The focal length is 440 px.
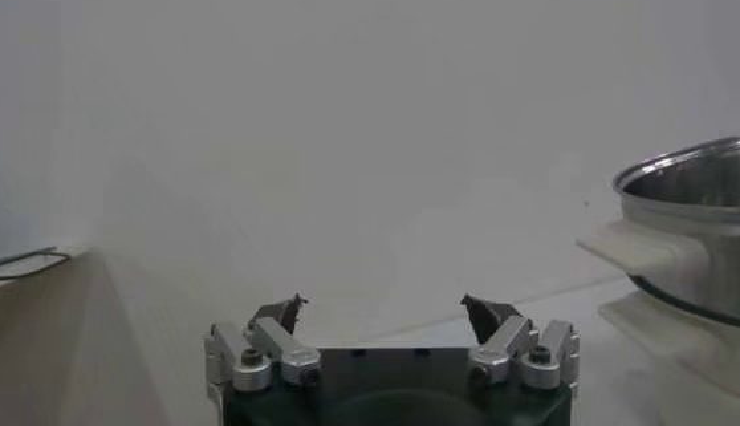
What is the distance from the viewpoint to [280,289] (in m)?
0.680

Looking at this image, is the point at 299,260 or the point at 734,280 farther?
the point at 299,260

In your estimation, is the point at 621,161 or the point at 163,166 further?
the point at 621,161

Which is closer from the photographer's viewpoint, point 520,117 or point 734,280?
point 734,280

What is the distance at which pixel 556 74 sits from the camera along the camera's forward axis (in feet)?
2.130

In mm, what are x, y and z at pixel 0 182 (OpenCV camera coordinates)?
(-540, -45, 618)

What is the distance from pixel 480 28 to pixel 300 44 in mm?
260

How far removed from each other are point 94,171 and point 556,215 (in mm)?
703

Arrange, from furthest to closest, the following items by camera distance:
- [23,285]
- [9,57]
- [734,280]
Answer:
[23,285], [9,57], [734,280]

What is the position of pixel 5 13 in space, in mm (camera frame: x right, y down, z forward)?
(-501, -273, 578)

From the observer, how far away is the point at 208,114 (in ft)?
2.034

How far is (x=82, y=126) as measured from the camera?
2.004 feet

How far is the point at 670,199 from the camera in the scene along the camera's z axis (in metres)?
0.407

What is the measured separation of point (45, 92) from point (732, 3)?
1008 millimetres

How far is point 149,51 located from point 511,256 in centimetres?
62.0

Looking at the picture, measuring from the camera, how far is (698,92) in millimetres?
673

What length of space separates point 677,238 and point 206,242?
58.2 centimetres

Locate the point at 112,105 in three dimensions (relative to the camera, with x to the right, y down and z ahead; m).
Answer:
(-0.369, -0.154, 0.608)

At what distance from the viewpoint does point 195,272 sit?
664 millimetres

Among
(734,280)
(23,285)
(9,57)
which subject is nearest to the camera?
(734,280)

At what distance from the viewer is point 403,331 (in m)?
0.709

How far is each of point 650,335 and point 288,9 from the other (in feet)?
1.849

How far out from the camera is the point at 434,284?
0.699 m
